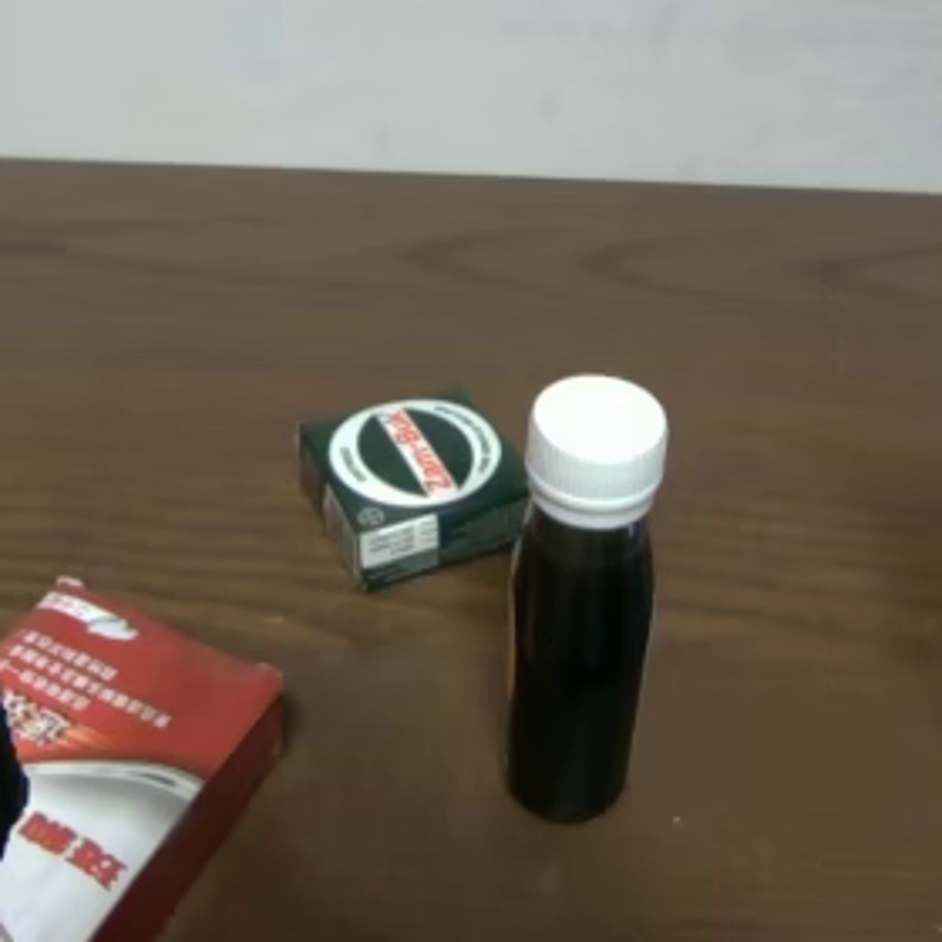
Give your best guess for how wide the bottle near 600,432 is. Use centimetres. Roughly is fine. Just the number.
3

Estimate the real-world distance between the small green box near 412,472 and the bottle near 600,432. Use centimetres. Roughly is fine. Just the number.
13

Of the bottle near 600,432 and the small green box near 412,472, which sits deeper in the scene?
small green box

